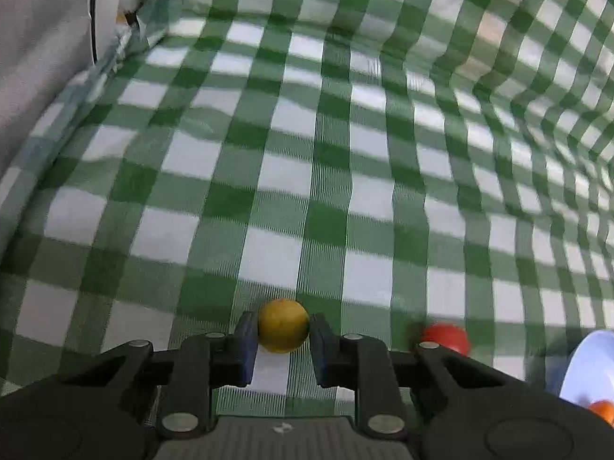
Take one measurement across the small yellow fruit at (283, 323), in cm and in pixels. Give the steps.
Actual size ≈ 2.4 cm
Edge pixels: (283, 298), (283, 353)
Apparent size = 353 - 298 = 55 px
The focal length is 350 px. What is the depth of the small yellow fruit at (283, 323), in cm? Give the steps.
Depth = focal length * actual size / apparent size = 350 * 2.4 / 55 = 15.3 cm
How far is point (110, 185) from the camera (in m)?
0.193
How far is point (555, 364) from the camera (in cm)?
21.0
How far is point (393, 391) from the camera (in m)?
0.071
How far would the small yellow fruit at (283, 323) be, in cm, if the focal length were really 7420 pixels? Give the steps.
Depth = focal length * actual size / apparent size = 7420 * 2.4 / 55 = 323.8 cm
